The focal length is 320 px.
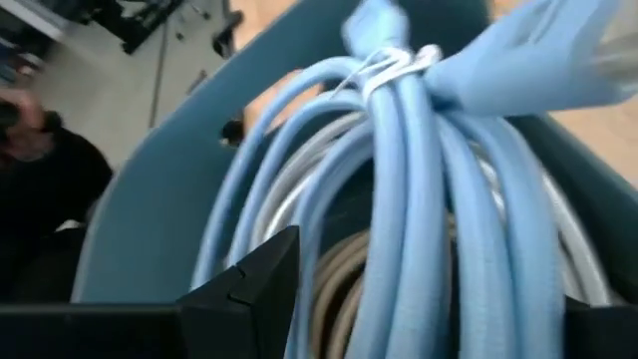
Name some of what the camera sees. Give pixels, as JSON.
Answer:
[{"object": "light-blue cable", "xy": [420, 199]}]

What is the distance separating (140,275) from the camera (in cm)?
15.7

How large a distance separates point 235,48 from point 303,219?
0.377 metres

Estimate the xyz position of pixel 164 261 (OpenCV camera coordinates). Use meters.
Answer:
(-0.081, 0.042, 0.168)

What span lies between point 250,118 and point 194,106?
0.193 m

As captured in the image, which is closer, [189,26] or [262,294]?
[262,294]

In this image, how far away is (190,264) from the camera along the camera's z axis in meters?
0.177

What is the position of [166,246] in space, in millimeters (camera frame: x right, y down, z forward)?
(-81, 34, 169)

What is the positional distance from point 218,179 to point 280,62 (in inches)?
2.95

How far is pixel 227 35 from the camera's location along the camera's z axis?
451 millimetres

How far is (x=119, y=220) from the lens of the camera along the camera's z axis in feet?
0.505

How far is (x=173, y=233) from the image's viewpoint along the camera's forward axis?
17.2 cm

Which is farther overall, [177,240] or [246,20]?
[246,20]

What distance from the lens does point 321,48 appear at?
137mm

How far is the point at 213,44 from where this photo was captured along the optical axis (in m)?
0.460

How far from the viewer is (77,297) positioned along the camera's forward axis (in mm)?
137

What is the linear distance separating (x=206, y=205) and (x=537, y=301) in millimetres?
161

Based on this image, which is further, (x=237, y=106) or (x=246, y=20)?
(x=246, y=20)
